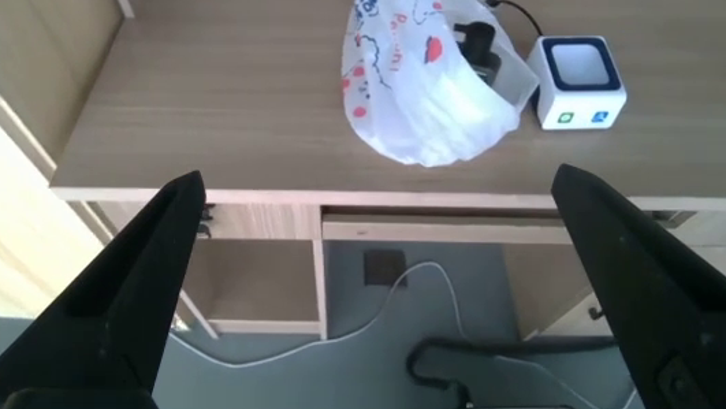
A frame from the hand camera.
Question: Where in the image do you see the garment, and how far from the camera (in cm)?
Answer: not in this picture

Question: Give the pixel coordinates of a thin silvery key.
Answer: not in this picture

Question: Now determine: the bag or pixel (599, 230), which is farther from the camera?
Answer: the bag

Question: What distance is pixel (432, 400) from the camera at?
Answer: about 108.3 cm

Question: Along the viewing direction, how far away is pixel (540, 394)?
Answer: about 113.1 cm

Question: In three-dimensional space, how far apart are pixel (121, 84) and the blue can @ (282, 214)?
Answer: no blue can visible

